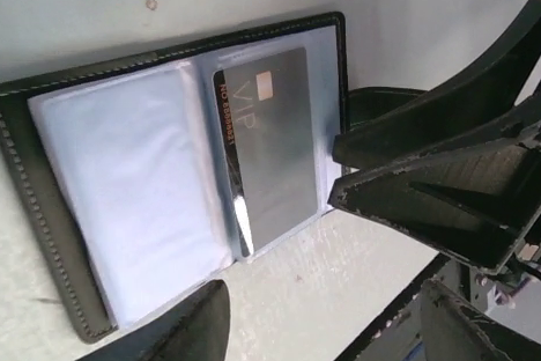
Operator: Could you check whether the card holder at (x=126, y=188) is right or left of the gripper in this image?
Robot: left
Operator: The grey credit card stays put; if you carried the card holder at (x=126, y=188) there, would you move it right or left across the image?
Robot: right
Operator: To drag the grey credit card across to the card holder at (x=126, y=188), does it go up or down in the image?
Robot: down
